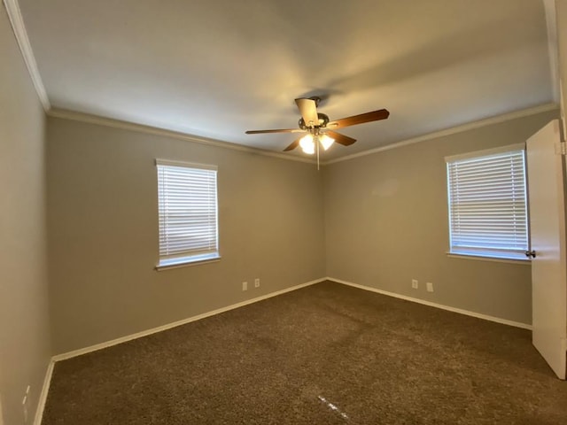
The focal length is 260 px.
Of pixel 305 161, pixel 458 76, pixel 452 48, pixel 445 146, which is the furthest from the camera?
pixel 305 161

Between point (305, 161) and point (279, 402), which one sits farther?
point (305, 161)

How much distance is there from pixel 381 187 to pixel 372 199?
0.82ft

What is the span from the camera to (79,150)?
8.49 feet

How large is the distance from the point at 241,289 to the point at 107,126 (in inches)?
105

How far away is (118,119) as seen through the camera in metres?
2.76

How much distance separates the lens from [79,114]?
2564 mm

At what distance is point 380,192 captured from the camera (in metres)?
4.15

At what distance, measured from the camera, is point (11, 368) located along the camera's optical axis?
1278 mm

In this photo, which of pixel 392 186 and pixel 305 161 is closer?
pixel 392 186

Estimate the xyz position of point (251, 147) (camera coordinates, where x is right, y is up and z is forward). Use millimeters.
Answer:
(-496, 999, 3916)

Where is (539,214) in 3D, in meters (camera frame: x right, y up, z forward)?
(2.33, -0.02, 2.33)

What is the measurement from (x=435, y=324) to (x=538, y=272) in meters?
1.15

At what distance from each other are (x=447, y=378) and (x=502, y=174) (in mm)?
2361

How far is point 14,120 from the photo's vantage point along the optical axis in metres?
1.48

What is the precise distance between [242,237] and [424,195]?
2.72 m

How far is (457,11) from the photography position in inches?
54.7

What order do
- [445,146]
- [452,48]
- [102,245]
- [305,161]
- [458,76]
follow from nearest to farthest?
1. [452,48]
2. [458,76]
3. [102,245]
4. [445,146]
5. [305,161]

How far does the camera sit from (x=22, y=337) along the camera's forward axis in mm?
1537

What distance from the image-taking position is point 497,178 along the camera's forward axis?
9.95ft

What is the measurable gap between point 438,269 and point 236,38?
363 centimetres

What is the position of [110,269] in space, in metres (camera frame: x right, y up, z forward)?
(-1.87, -0.62, 2.76)
